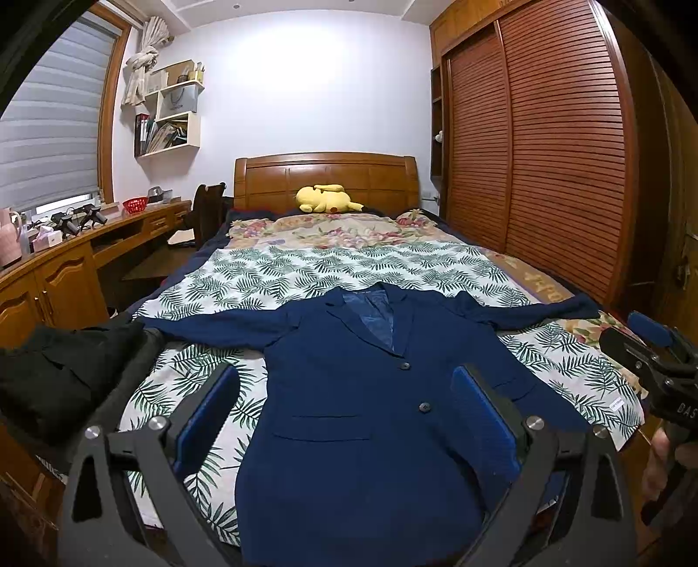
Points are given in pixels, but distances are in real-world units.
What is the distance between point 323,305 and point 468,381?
0.602 m

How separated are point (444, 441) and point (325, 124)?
2.181 metres

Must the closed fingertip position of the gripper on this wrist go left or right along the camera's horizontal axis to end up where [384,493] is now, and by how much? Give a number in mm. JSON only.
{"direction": "right", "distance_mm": 41}

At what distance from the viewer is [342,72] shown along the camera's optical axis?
5.429 ft

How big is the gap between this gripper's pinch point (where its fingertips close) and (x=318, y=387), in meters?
0.303

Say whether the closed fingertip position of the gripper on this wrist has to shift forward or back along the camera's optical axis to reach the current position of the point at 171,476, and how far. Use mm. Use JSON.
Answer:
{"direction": "back", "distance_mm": 86}

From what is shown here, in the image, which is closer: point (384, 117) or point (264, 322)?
point (264, 322)

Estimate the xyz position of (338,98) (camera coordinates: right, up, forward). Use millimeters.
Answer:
(-74, 1539, 1753)

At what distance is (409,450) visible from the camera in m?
0.287

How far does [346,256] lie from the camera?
1.114m

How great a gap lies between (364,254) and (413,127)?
59.67 inches

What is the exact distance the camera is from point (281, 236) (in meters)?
1.481

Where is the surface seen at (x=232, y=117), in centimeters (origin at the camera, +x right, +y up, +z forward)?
(-92.3, 139.1, 168.3)

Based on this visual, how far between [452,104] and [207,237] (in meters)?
1.839

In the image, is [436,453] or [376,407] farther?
[376,407]

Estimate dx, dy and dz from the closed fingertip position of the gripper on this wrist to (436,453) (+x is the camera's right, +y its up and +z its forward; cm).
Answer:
(11.2, -16.9, 14.8)

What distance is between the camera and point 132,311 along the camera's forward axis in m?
0.604

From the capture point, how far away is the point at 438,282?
0.844 meters

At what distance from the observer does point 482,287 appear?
78.1 centimetres

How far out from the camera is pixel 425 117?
6.163 feet

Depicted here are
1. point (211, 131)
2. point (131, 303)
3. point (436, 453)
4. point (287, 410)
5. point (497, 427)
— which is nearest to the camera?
point (497, 427)

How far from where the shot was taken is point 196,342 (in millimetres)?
486

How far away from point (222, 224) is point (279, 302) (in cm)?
121.7

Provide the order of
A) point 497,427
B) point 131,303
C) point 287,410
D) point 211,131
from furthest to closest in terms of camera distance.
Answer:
point 211,131 → point 131,303 → point 287,410 → point 497,427

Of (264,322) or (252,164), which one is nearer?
(264,322)

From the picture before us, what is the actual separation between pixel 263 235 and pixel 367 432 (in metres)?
1.399

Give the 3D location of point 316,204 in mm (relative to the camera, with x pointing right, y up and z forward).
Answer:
(-208, 583, 1751)
